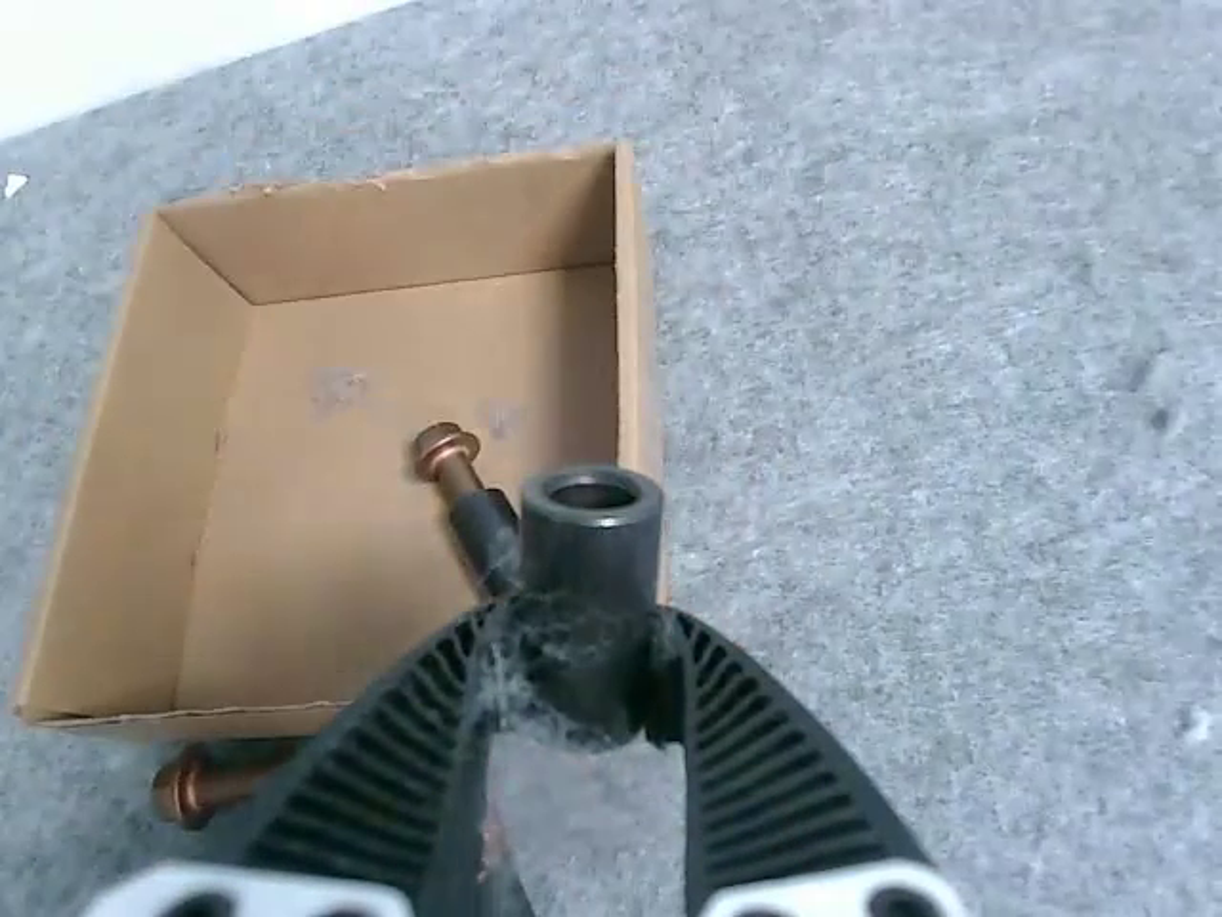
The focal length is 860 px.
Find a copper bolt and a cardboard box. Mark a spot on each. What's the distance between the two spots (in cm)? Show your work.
Copper bolt: at (443, 449), depth ≈ 25.6 cm
Cardboard box: at (252, 558), depth ≈ 26.5 cm
Gap in the image plane ≈ 6.9 cm
Depth gap = 26.5 - 25.6 = 0.9 cm
Straight-line distance = √(gap in the image plane² + depth gap²) = √(6.9² + 0.9²) = 7.0 cm
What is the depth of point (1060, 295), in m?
0.262
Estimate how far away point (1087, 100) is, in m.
0.292
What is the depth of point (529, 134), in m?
0.327
